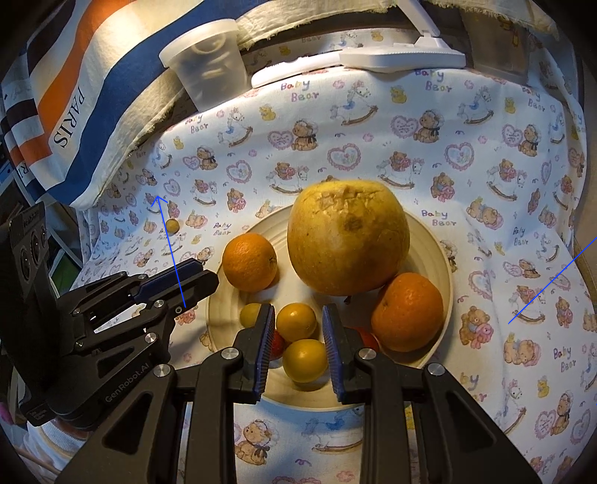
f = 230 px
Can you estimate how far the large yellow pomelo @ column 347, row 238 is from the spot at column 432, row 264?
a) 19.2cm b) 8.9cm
b
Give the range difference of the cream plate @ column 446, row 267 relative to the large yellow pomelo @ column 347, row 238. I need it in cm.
2.3cm.
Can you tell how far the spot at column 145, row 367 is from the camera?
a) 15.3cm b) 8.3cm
b
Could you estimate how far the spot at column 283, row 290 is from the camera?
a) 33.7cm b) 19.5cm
b
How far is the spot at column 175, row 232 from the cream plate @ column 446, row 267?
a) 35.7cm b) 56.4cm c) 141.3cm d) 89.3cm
a
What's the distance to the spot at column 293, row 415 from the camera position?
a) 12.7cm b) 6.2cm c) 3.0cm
a
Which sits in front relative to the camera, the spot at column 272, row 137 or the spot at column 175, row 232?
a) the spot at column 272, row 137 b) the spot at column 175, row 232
a
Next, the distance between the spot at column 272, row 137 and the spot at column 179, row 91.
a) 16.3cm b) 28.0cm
a
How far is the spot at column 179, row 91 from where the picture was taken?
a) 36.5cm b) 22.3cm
b
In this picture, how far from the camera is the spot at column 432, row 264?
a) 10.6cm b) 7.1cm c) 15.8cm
c
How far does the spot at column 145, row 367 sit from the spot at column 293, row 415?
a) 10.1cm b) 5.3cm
a
